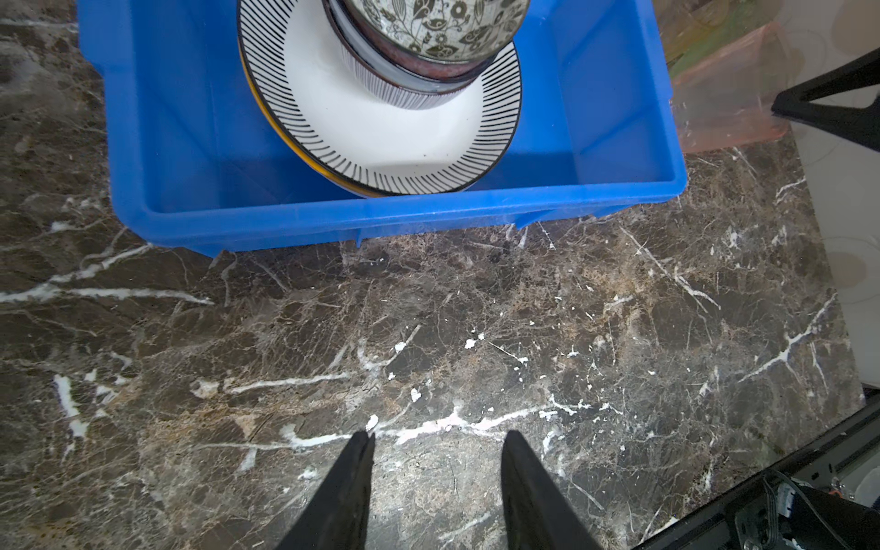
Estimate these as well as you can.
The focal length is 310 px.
Query: In end-effector terms, how much left/right and up/down until the tool tip points at the striped-rim plate at pixel x=495, y=133? Give it in cm.
Result: right by 5.1 cm / up by 7.2 cm
Query: Is the striped bowl at pixel x=367, y=83 less than 30 cm from where the fingers end?
Result: yes
Query: how far is the yellow-edged plate at pixel x=291, y=142 off the gripper centerline, left or right? Give it in cm.
Result: left by 9.0 cm
Query: For the hand to aim right at the yellow-edged plate at pixel x=291, y=142, up or down according to its camera?
Result: up
Query: how far in front of the tool tip is the yellow-edged plate at pixel x=291, y=142, along the approach
Give it in cm.
Result: 15.1 cm
Query: If the hand keeps moving straight where it points, how far until the fingertips are level with the striped-rim plate at pixel x=495, y=133? Give it in cm.
Result: 20.9 cm
